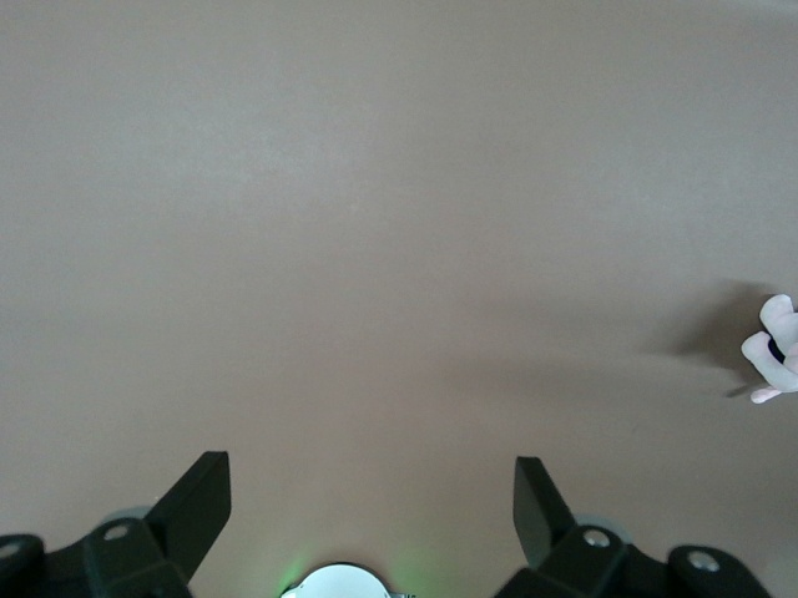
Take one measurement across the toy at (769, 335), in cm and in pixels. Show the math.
True size ≈ 13.0 cm
Endpoints: (769, 299), (769, 398)
Size in the image = 398 − 299 = 99 px
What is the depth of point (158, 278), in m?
0.639
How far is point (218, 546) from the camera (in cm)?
70.2
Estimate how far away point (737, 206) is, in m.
0.601
